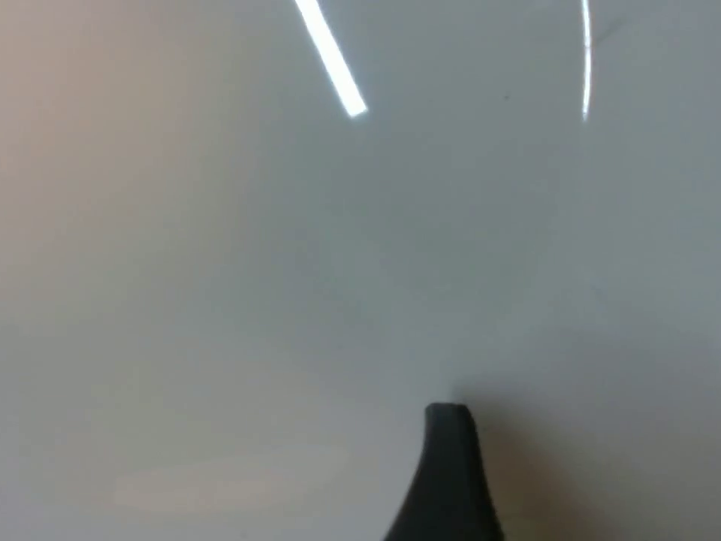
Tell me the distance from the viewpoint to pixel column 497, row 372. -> 11.5 cm
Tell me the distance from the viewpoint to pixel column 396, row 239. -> 11.2 cm
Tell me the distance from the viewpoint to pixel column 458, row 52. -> 10.3 cm
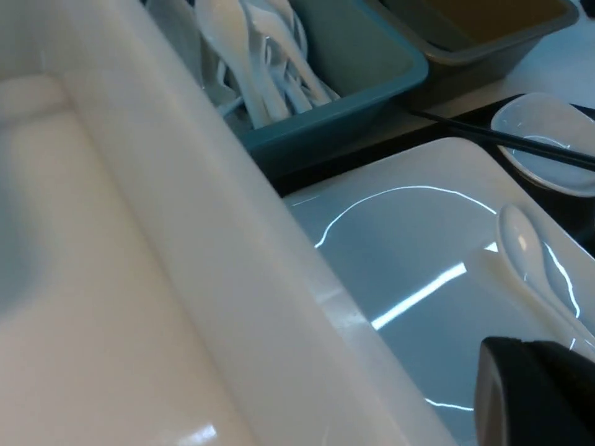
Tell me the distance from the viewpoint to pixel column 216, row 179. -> 29.7 cm
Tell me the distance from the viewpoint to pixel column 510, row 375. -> 9.5 cm
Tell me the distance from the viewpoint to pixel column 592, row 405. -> 8.7 cm
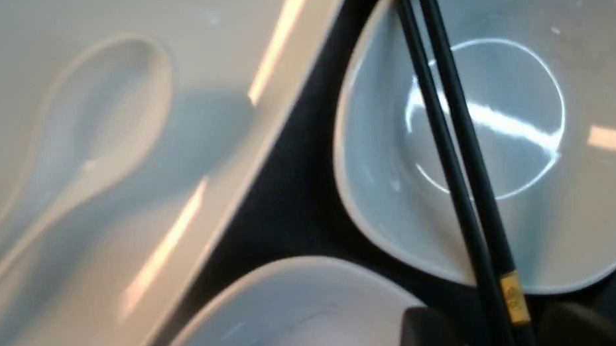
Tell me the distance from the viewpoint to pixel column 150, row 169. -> 23.2 cm
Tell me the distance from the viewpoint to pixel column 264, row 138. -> 22.9 cm
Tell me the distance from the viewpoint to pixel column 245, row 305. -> 23.1 cm
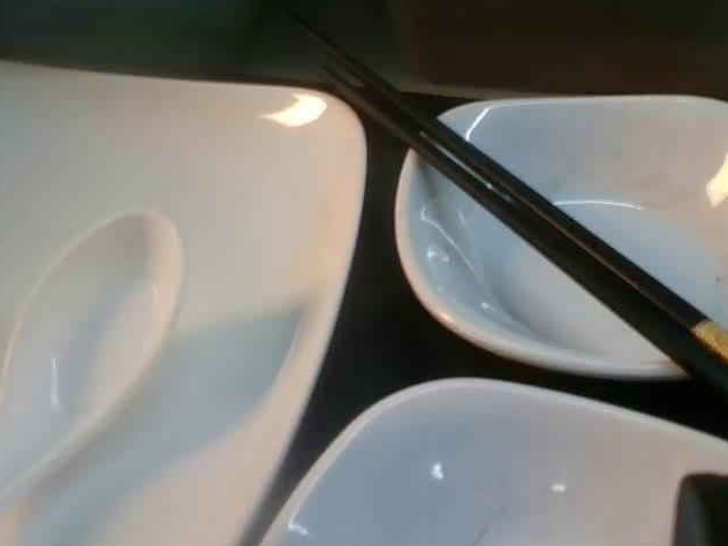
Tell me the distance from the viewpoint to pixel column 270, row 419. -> 27.4 cm
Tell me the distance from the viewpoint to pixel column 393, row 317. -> 31.1 cm
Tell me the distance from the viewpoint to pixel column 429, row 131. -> 34.0 cm
